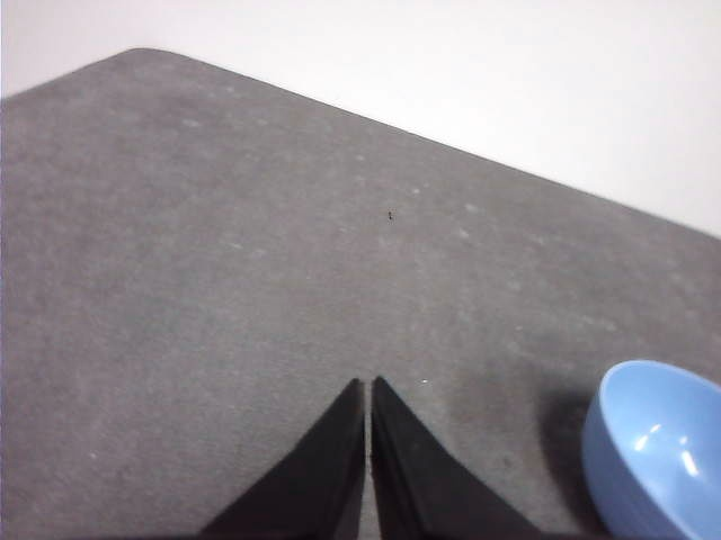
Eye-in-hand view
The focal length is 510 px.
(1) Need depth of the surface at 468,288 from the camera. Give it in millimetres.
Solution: roughly 416 millimeters
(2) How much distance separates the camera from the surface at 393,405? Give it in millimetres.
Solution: roughly 105 millimeters
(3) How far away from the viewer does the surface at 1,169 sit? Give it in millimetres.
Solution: roughly 343 millimeters
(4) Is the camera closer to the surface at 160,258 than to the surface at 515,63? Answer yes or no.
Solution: yes
